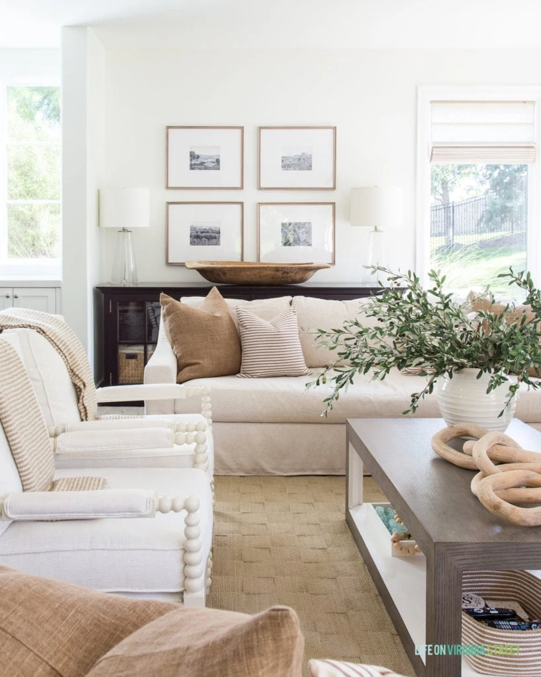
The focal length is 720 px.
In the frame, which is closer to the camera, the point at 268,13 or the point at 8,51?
the point at 268,13

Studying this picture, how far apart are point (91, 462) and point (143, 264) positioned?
3528mm

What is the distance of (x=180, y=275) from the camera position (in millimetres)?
5680

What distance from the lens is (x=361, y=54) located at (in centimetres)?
553

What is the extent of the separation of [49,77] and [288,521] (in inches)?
171

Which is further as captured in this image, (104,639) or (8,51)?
(8,51)

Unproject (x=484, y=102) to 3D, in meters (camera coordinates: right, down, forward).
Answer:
(1.67, -1.84, 5.61)

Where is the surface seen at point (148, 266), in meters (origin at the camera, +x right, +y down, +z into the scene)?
(-0.96, -0.57, 5.66)

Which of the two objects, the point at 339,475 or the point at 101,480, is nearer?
the point at 101,480

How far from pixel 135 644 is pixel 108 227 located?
497cm

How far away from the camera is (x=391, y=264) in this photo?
225 inches

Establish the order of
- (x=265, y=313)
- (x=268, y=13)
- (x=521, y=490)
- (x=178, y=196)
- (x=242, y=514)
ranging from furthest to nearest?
1. (x=178, y=196)
2. (x=268, y=13)
3. (x=265, y=313)
4. (x=242, y=514)
5. (x=521, y=490)

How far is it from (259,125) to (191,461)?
384cm

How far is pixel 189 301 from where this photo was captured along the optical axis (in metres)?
4.11

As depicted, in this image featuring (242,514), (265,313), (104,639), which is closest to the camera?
(104,639)

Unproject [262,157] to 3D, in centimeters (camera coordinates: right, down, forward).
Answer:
(-6, -141, 559)

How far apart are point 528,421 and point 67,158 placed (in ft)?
11.5

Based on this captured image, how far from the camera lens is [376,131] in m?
5.59

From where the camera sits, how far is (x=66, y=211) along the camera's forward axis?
16.6 ft

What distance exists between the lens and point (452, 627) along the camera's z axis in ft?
5.04

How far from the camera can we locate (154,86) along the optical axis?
5539 mm

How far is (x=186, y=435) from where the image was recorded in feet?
7.52

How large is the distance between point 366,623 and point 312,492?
1.19 meters
